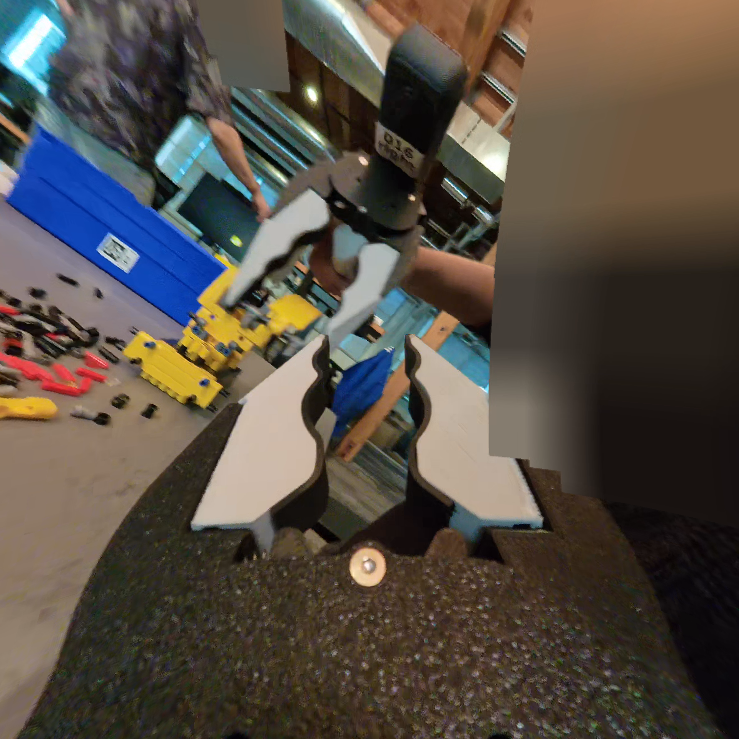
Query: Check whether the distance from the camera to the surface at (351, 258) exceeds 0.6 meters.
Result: No
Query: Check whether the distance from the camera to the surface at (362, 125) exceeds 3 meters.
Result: Yes
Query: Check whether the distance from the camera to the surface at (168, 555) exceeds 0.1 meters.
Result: No
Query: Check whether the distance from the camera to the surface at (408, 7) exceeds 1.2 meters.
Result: Yes
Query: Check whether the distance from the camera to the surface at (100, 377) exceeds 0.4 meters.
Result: No
